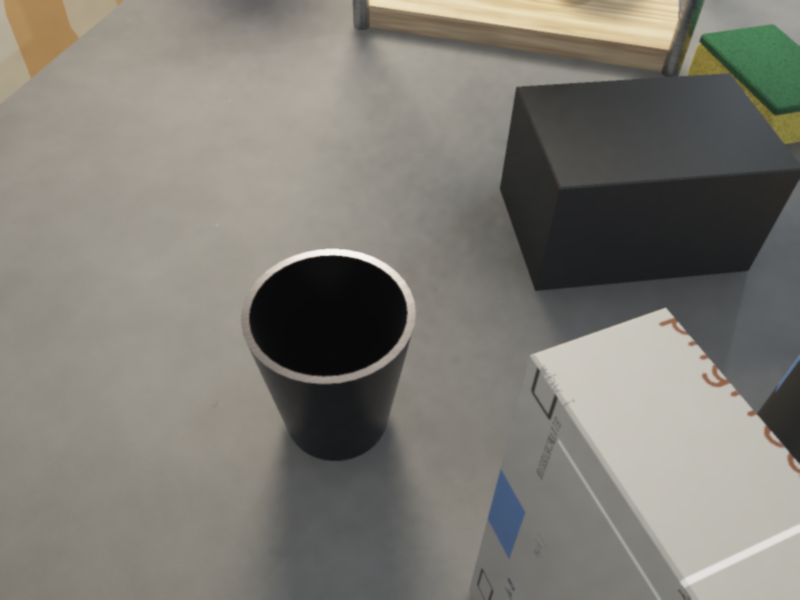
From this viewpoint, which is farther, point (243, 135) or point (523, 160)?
point (243, 135)

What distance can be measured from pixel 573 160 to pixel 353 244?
130mm

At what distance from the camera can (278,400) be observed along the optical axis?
0.292 metres

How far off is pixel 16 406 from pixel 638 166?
1.023 feet

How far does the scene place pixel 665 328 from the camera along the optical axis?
0.578 feet

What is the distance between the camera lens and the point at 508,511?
0.217m

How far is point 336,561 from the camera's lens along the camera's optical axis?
0.296 m

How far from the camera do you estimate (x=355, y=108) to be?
498 mm

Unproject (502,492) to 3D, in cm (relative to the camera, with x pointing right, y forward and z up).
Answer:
(3.0, 21.7, -5.7)

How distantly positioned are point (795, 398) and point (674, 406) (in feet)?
0.365

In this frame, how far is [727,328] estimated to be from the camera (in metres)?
0.380

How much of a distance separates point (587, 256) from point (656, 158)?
5.8cm

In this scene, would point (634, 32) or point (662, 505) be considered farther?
point (634, 32)

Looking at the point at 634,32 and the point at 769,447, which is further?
the point at 634,32

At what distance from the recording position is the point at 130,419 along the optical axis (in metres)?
0.337

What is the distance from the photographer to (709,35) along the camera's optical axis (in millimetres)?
507

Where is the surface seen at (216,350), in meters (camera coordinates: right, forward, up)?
(-0.091, 0.364, -0.025)
